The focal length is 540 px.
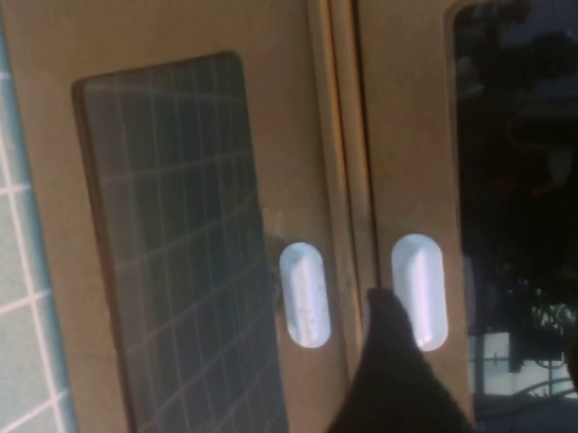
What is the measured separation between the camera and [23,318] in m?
0.225

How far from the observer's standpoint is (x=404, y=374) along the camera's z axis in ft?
0.242

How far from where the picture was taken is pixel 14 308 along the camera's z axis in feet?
0.728

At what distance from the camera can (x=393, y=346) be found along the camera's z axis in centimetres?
8.4

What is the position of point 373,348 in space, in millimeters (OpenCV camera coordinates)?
(14, 19, 84)

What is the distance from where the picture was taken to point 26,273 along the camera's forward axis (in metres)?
0.228

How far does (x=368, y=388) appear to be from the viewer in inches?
2.74

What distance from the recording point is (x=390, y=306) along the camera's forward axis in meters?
0.102

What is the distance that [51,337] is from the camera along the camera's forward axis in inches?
9.34

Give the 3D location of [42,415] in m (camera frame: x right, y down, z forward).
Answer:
(-0.100, 0.081, 0.231)

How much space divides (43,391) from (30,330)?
2.8 cm

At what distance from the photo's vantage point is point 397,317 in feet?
0.315

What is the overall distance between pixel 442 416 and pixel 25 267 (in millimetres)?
208

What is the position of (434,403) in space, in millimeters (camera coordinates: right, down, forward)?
(18, 21, 65)

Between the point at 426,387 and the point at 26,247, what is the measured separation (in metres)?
0.201

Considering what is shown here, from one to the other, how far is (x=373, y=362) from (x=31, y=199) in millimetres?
196
